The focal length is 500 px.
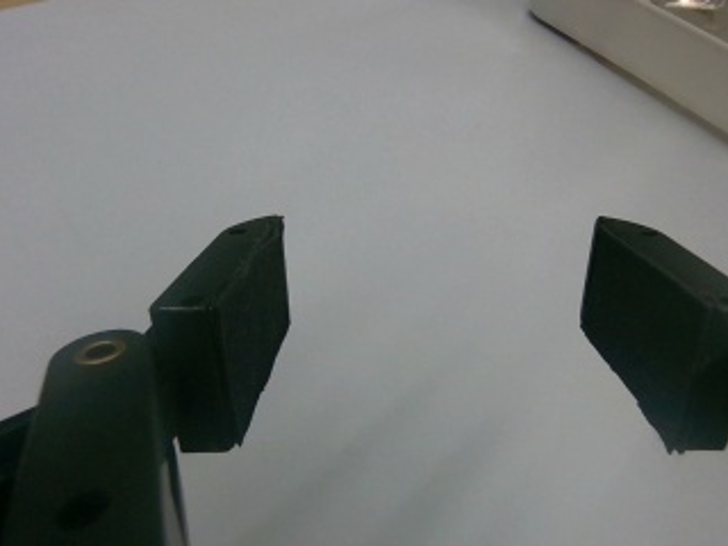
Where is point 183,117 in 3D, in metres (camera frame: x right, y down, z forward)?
(-0.096, -0.083, 0.273)

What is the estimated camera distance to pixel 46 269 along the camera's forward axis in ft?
0.694

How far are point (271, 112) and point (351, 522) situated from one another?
215 millimetres

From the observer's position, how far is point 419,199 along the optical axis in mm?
251

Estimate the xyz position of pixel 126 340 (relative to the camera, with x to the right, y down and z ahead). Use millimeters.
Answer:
(-36, 10, 79)

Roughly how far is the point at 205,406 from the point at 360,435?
11.0 cm

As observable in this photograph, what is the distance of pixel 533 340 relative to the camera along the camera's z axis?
0.207 metres

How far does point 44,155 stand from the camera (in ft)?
0.814

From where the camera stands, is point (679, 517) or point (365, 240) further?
point (365, 240)

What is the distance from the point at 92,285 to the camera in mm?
209

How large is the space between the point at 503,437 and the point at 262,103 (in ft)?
0.719

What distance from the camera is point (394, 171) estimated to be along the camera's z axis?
0.261 meters

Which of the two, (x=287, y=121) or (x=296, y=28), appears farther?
(x=296, y=28)

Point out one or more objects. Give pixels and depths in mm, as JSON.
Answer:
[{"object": "tray", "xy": [720, 78], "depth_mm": 287}]

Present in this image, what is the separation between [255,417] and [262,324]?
0.101 m

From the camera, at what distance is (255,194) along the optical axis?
24.5 cm

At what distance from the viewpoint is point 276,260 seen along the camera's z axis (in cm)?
10.0
